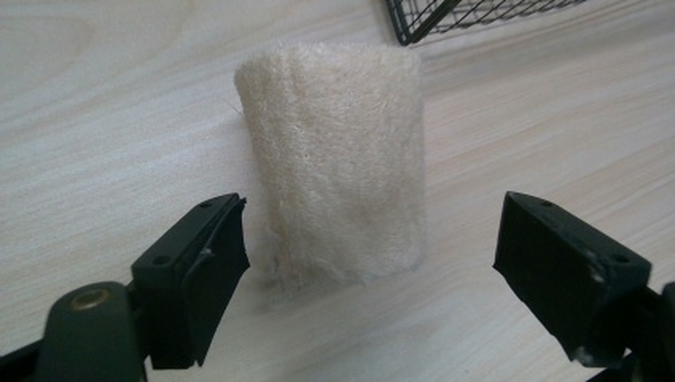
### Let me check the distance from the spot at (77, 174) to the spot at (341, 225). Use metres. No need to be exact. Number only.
0.11

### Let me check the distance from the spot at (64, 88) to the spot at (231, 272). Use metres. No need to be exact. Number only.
0.12

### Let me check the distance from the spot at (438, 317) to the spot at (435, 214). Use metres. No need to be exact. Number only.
0.05

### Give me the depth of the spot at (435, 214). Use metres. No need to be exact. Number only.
0.18

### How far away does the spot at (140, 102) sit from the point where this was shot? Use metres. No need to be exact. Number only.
0.14

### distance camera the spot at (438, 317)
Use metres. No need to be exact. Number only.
0.18

